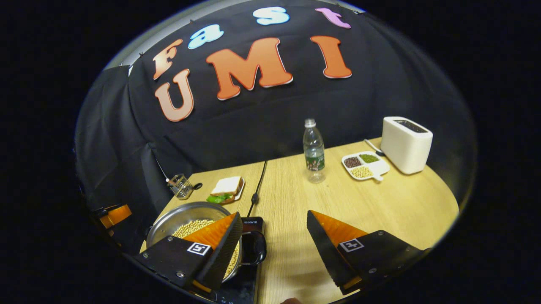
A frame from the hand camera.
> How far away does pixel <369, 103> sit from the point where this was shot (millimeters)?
522
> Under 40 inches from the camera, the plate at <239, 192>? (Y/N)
Y
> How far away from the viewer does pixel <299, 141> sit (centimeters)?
66.5
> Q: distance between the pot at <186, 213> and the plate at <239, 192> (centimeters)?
21.1
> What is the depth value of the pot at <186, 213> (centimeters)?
30.9
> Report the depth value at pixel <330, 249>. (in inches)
2.8
